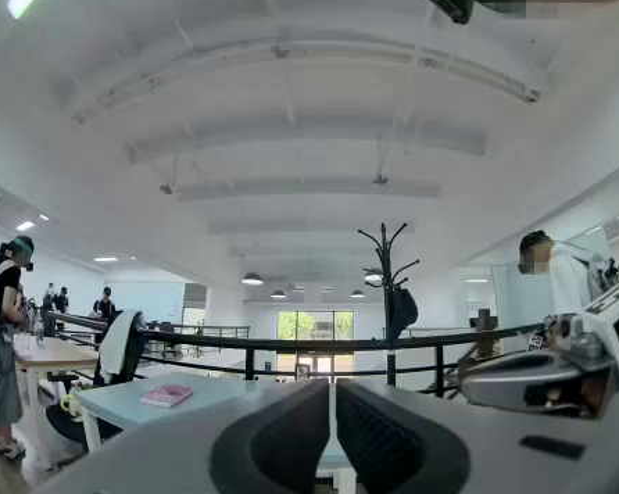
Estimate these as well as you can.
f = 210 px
which of point (469, 189) and the pink book located at (165, 396) does the camera see from farther away
A. point (469, 189)
B. the pink book located at (165, 396)
A.
I'd like to know how much farther point (265, 190) is than point (188, 122) from where the camera is.
A. 2.85 metres
B. 1.52 metres
B.
Where along the depth axis is point (231, 156), counting from the camera?
A. 6.04 metres
B. 3.42 metres
B.
